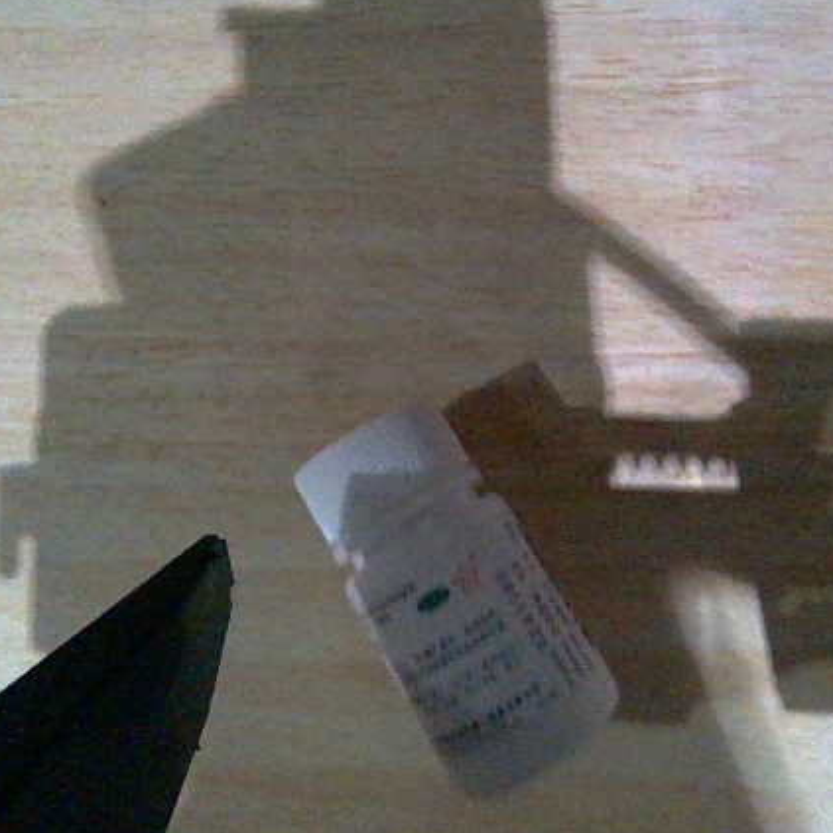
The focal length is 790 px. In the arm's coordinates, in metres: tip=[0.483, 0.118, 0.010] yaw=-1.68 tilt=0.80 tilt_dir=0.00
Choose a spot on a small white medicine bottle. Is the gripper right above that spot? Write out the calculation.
Small white medicine bottle: pixel (453, 599)
Going straight down, the gripper lands at: (544, 571)
Error right in the picture ≈ -0.012 m
Error up in the picture ≈ -0.003 m
Picture right, in the arm's axes = (cos(yaw), sin(yaw)) = (cos(-1.68), sin(-1.68)) = (-0.109, -0.994)
Picture up, in the arm's axes = (-sin(yaw), cos(yaw)) = (0.994, -0.109)
Move = error right * picture right + error up * picture up = -0.012 * (-0.109, -0.994) + (-0.003) * (0.994, -0.109) = (-0.002, 0.012) m
Goal = tip + move = (0.483, 0.118) + (-0.002, 0.012) = (0.481, 0.130) m
Distance to move = sqrt((-0.002)^2 + 0.012^2) = 0.012 m
Lined up (within 0.02 m)? 0.012 < 0.02, so yes
